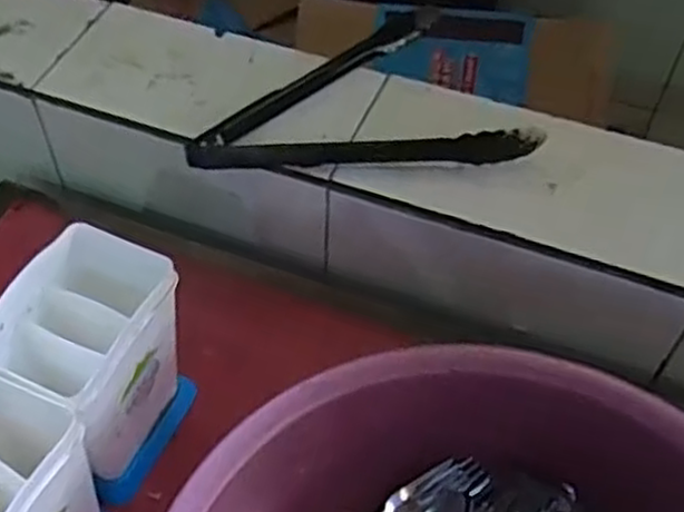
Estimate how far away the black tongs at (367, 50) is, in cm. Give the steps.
Edges: (185, 145), (545, 133)
True size ≈ 32.7 cm
Size in the image = sqrt((545 - 185)^2 + (145 - 133)^2) = 360 px
Focal length ≈ 810 px
Distance from the camera = focal length * true size / size in the image = 810 * 32.7 / 360 = 73.6 cm
